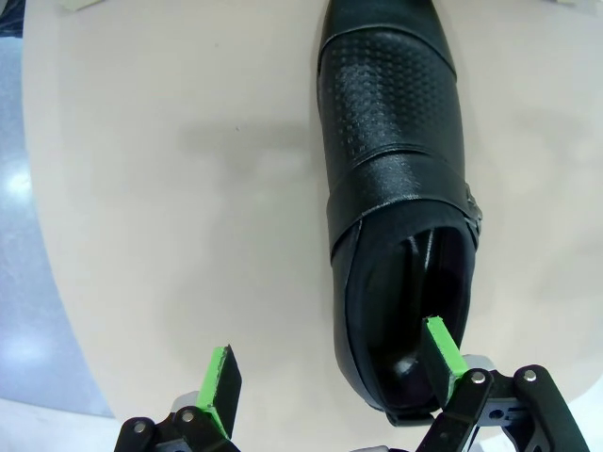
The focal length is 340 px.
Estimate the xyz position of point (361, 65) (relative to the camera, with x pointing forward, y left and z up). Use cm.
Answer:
(15.4, -2.8, 8.2)

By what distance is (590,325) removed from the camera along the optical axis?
0.29 metres

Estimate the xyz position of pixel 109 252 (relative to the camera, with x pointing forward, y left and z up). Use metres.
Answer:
(0.223, 0.142, -0.015)

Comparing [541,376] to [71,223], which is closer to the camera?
[541,376]

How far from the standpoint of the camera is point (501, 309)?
0.863ft

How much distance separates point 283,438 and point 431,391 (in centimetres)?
18.5

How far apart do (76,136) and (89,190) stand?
41 mm

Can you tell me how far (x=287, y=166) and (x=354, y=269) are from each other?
9.7 cm

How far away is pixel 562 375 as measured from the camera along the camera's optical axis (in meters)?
0.30

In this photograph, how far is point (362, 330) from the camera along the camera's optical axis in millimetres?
159

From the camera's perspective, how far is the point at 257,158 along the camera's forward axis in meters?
0.21

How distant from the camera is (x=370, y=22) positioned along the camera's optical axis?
155 mm

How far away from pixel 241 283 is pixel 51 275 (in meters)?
1.42

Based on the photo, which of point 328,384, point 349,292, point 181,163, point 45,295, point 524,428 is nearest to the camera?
point 524,428

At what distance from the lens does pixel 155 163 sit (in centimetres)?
20.8

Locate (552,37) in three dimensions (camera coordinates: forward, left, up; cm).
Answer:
(19.8, -20.8, 16.4)

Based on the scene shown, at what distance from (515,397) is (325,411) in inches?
9.00

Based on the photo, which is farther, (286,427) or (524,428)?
(286,427)

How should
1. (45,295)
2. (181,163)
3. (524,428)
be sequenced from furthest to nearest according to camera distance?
(45,295)
(181,163)
(524,428)

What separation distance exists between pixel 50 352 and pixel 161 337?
167.0 centimetres

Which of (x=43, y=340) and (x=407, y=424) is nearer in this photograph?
(x=407, y=424)

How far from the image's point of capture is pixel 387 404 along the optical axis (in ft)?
0.54

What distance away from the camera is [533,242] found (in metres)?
0.25
